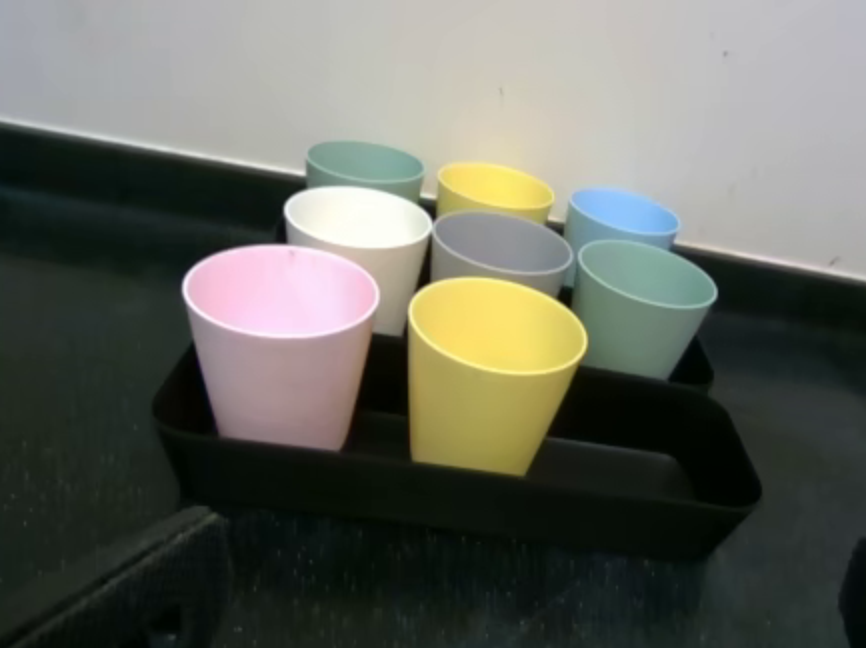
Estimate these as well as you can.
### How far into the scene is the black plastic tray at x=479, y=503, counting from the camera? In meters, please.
Around 0.274 m

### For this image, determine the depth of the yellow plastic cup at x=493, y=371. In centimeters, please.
Around 24.7 cm

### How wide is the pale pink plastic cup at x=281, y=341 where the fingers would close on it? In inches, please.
Around 2.6 in

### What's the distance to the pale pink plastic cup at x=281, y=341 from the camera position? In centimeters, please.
Around 23.8 cm

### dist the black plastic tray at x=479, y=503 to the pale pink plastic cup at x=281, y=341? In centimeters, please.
Around 10.4 cm

